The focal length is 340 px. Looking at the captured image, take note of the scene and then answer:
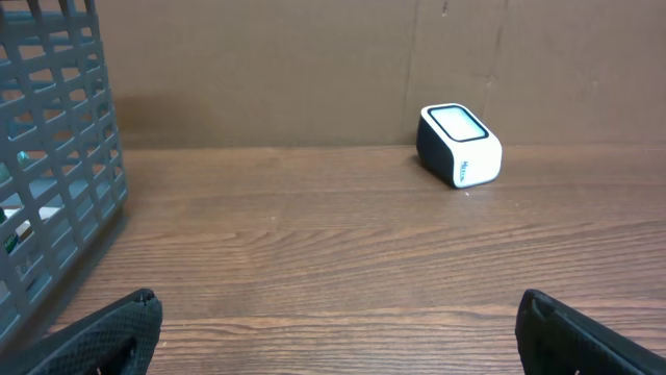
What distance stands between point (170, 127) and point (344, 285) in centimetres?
46.3

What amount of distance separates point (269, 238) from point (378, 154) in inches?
11.09

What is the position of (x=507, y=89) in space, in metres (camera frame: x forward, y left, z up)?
(0.596, -0.306, 0.177)

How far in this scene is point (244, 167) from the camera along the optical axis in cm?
54.9

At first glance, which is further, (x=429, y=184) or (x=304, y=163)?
(x=304, y=163)

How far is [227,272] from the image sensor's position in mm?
343

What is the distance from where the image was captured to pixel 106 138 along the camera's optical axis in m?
0.36

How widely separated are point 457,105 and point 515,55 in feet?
0.47

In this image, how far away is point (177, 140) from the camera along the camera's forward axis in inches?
24.72

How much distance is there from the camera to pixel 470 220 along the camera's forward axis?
0.42m

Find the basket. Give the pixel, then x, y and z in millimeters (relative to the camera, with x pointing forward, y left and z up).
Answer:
(57, 156), at (269, 223, 26)

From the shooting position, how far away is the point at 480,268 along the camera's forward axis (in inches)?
13.83

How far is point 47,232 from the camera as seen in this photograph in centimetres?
26.1

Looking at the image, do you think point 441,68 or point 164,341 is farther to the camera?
point 441,68

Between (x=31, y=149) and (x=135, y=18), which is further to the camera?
(x=135, y=18)

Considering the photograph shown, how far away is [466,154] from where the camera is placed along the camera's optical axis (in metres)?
0.47

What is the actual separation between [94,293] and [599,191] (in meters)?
0.65

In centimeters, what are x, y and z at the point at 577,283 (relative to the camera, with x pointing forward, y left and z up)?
(33.3, -24.2, -9.5)
